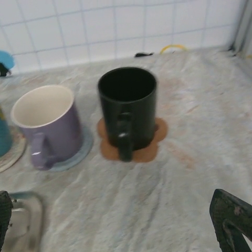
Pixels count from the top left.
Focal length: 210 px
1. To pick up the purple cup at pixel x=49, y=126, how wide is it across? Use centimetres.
7.5 centimetres
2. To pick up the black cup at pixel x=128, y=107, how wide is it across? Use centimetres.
7.0 centimetres
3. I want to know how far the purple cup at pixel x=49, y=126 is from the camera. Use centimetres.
25.2 centimetres
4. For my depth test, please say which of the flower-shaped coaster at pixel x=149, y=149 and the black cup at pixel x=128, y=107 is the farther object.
The flower-shaped coaster
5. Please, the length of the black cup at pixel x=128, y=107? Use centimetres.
12.1 centimetres
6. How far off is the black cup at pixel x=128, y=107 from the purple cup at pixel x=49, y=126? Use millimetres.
99 millimetres
